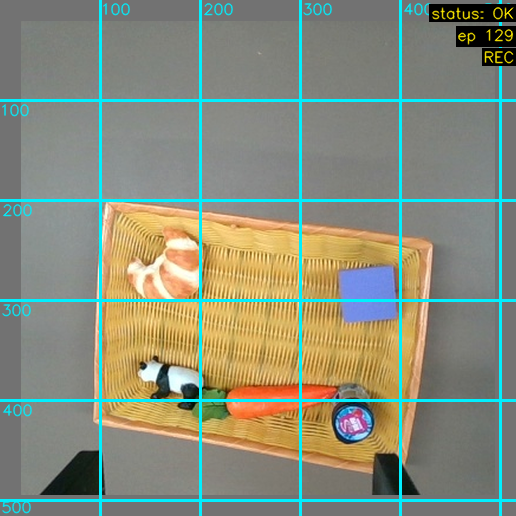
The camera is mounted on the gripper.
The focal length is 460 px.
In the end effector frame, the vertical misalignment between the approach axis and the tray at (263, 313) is 1.5 centimeters up.
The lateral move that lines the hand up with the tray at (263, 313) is 0.5 centimeters to the right.
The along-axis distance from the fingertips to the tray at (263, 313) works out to 44.4 centimeters.
